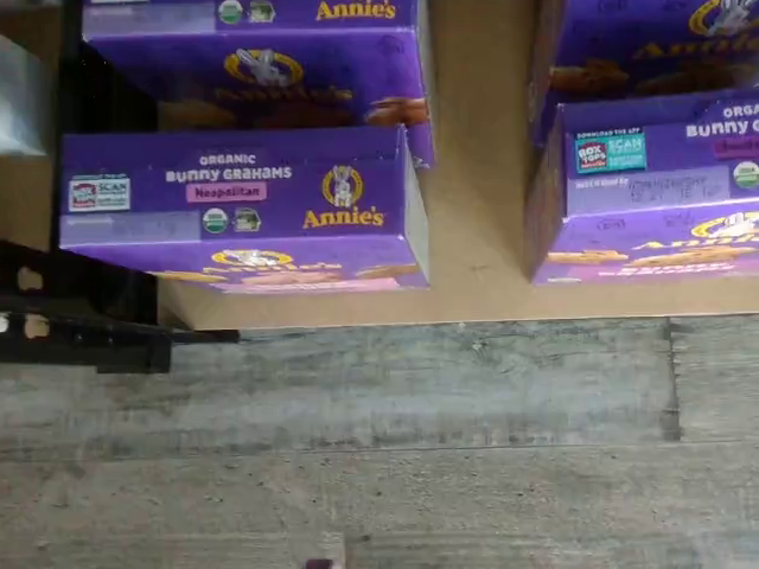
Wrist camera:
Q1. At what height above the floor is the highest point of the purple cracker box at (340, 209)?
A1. 0.276 meters.

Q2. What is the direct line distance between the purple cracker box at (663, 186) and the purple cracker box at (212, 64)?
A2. 0.193 meters.

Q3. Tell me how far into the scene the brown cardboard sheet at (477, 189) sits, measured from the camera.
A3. 0.472 meters.

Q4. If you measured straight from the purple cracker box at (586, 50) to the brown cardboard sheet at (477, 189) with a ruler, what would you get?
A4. 0.155 meters.

